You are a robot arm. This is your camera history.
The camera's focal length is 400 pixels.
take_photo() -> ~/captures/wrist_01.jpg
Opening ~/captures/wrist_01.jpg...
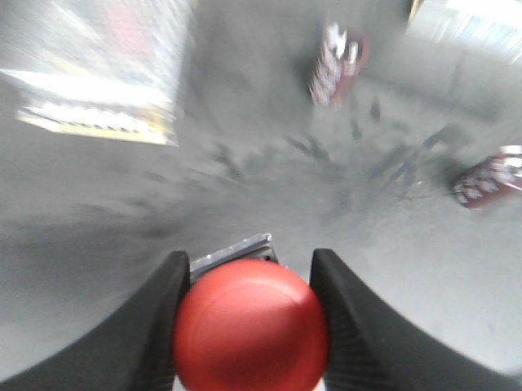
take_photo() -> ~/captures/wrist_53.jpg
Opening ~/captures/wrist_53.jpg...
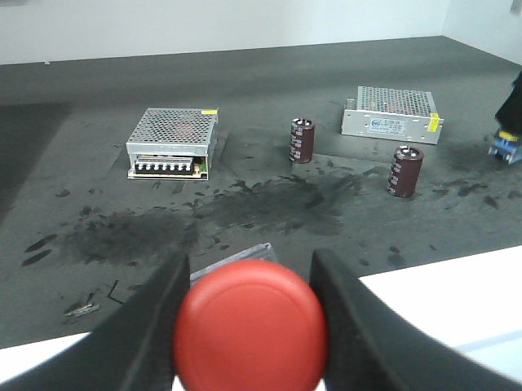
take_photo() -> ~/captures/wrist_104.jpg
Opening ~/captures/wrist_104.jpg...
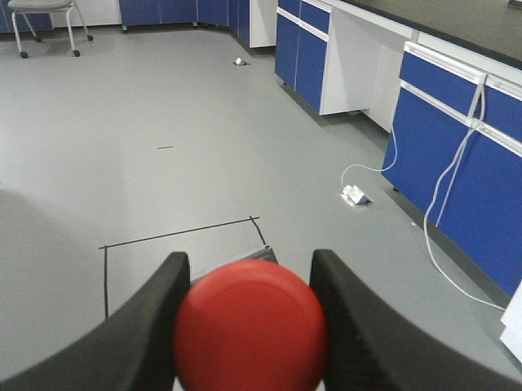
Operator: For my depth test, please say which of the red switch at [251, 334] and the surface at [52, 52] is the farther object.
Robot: The surface at [52, 52]
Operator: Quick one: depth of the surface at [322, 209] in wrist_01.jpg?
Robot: 31.2 cm
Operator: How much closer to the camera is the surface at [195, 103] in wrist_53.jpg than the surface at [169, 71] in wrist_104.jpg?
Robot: 252.7 cm
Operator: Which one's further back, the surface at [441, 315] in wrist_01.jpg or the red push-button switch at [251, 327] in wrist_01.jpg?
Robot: The surface at [441, 315] in wrist_01.jpg
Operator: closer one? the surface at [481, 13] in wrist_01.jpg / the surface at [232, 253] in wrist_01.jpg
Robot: The surface at [232, 253] in wrist_01.jpg
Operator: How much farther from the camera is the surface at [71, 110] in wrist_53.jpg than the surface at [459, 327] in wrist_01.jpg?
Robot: 37.3 cm
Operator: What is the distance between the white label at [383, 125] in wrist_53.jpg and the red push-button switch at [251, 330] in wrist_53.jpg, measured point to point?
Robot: 51.9 cm
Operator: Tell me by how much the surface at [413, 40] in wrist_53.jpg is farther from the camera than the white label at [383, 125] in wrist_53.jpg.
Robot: 46.3 cm
